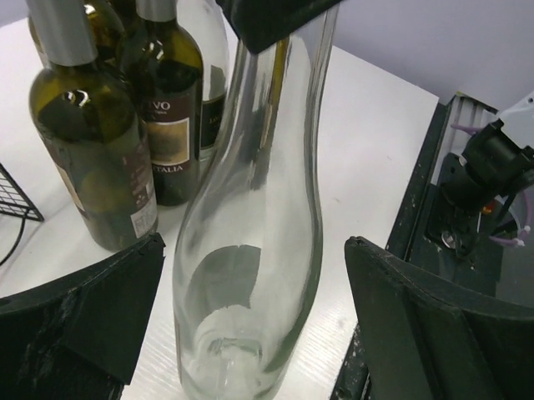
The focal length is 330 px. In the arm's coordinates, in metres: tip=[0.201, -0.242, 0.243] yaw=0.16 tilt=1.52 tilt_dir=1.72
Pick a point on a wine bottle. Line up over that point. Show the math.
Wine bottle: pixel (106, 25)
Spot straight below the gripper: (255, 245)
Gap right in the image ≈ -0.127 m
Gap up in the image ≈ 0.206 m
Image right, in the arm's axes = (cos(yaw), sin(yaw)) = (cos(0.16), sin(0.16)) = (0.987, 0.159)
Image up, in the arm's axes = (-sin(yaw), cos(yaw)) = (-0.159, 0.987)
Move = gap right * image right + gap up * image up = -0.127 * (0.987, 0.159) + 0.206 * (-0.159, 0.987) = (-0.158, 0.183) m
New position = tip + move = (0.201, -0.242) + (-0.158, 0.183) = (0.043, -0.059) m
Length of the move = sqrt((-0.158)^2 + 0.183^2) = 0.242 m
Lined up to begin with (within 0.02 m)? 0.242 >= 0.02, so no
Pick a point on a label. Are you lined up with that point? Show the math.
Label: pixel (168, 116)
Spot straight below the gripper: (255, 245)
Gap right in the image ≈ -0.072 m
Gap up in the image ≈ 0.159 m
Image right, in the arm's axes = (cos(yaw), sin(yaw)) = (cos(0.16), sin(0.16)) = (0.987, 0.159)
Image up, in the arm's axes = (-sin(yaw), cos(yaw)) = (-0.159, 0.987)
Move = gap right * image right + gap up * image up = -0.072 * (0.987, 0.159) + 0.159 * (-0.159, 0.987) = (-0.096, 0.145) m
New position = tip + move = (0.201, -0.242) + (-0.096, 0.145) = (0.105, -0.097) m
Length of the move = sqrt((-0.096)^2 + 0.145^2) = 0.174 m
Lined up (within 0.02 m)? 0.174 >= 0.02, so no
